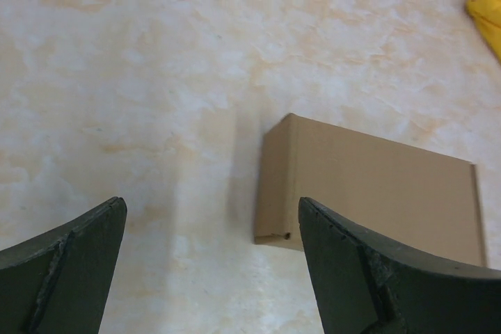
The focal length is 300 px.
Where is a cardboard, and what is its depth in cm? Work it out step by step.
Pixel: (401, 188)
Endpoints: (259, 178), (478, 198)
Span in pixels = sqrt((478 - 259)^2 + (198 - 178)^2) = 220 px
True span: about 18.8 cm
Depth = focal length * true span / span in pixels = 300 * 18.8 / 220 = 25.6 cm
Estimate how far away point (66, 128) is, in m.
0.228
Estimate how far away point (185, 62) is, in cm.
26.9
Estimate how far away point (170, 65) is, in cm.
26.4
